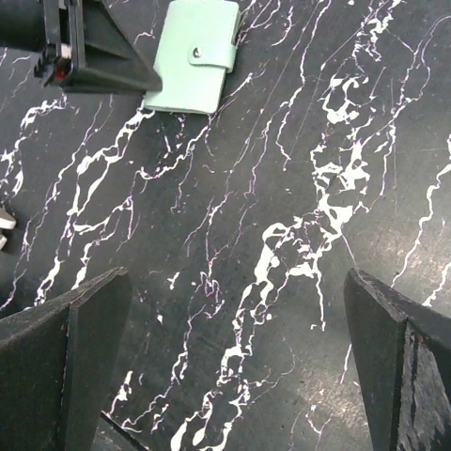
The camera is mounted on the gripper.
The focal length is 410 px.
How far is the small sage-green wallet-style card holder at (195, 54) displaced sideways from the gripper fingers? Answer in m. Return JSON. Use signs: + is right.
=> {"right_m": -0.043}
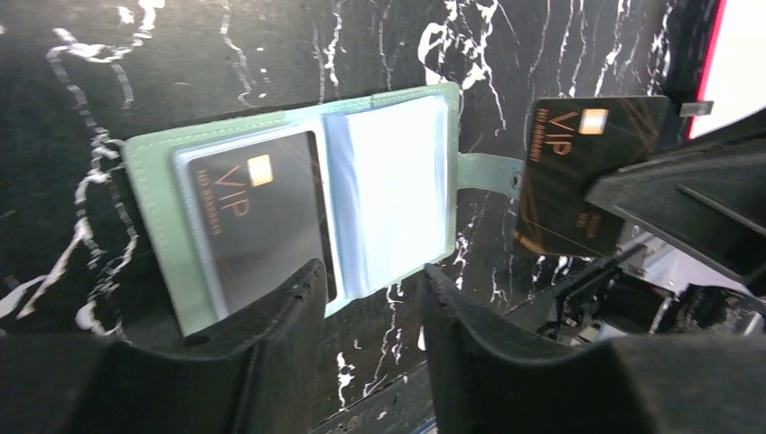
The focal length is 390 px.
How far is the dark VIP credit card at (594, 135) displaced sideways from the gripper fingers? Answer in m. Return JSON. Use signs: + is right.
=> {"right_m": 0.097}
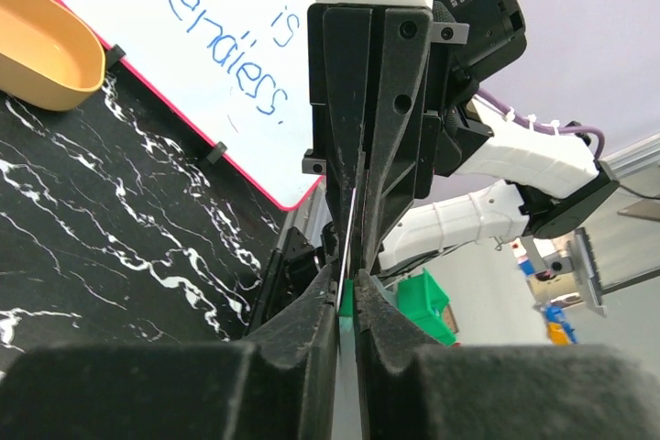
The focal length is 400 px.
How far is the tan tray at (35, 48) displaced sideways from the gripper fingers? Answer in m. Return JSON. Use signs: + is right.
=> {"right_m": -0.298}
